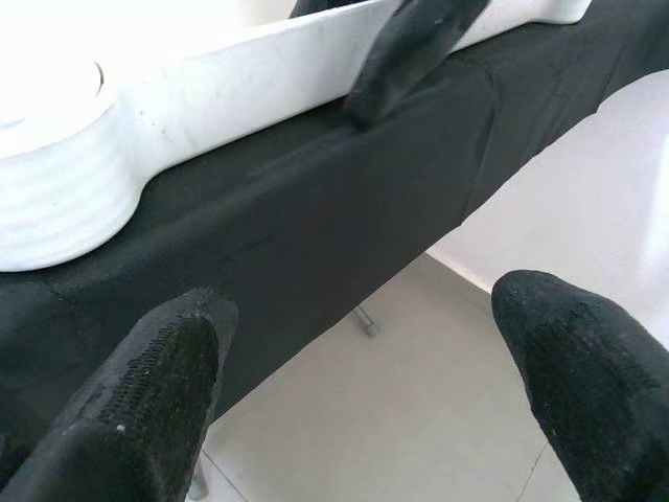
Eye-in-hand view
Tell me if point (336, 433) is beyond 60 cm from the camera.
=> Yes
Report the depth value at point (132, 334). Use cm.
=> Approximately 7.4 cm.
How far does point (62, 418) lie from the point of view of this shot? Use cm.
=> Maybe 5.9 cm.
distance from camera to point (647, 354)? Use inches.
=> It's 2.5 in away.
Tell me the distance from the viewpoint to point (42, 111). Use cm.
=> It's roughly 11.5 cm from the lens.
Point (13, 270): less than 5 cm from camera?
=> No
